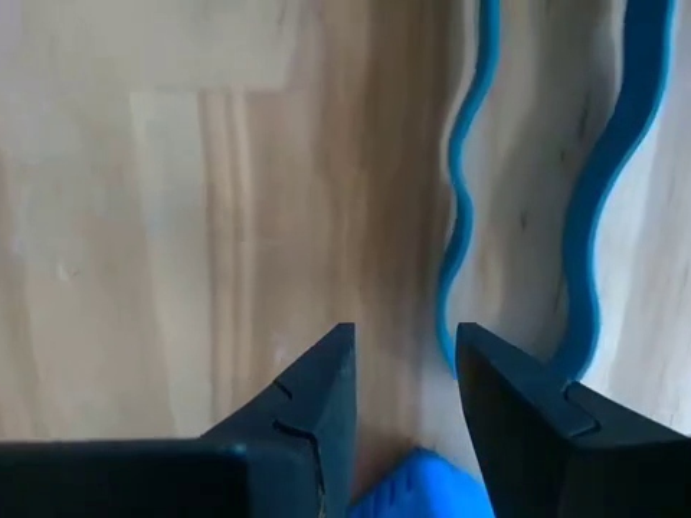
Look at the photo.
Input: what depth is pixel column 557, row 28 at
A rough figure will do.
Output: About 11 centimeters.
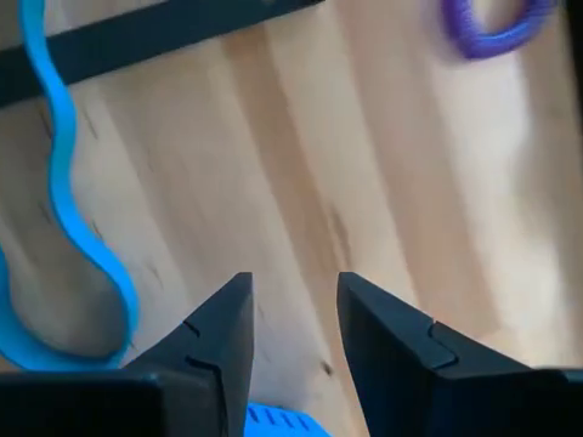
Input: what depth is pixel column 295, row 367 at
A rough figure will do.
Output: About 17 centimeters.
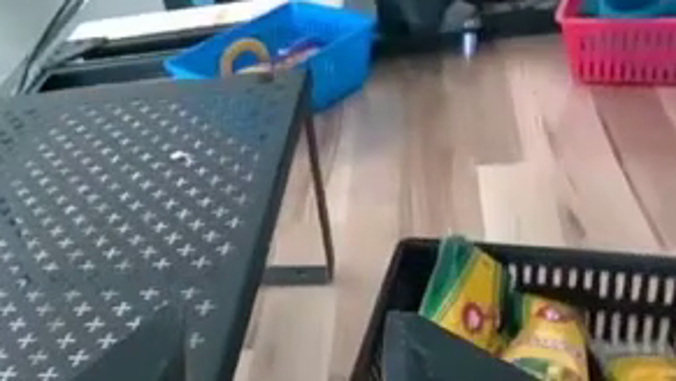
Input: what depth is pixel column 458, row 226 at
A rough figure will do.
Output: About 50 centimeters.
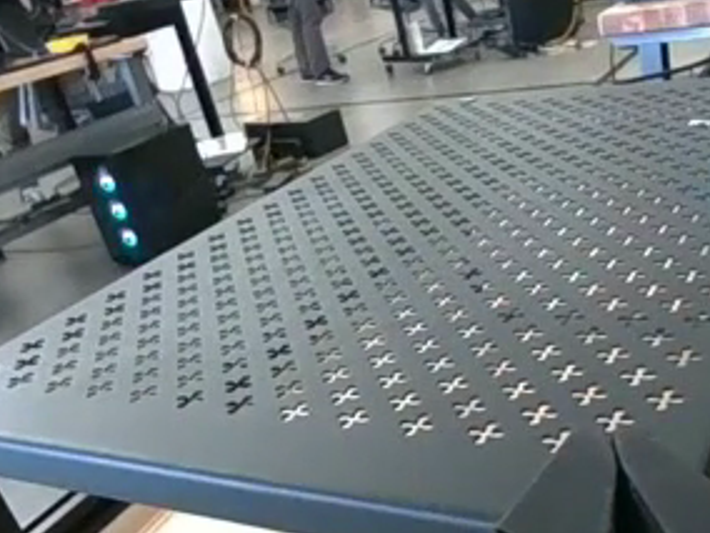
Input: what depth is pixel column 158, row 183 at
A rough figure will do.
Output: About 323 centimeters.
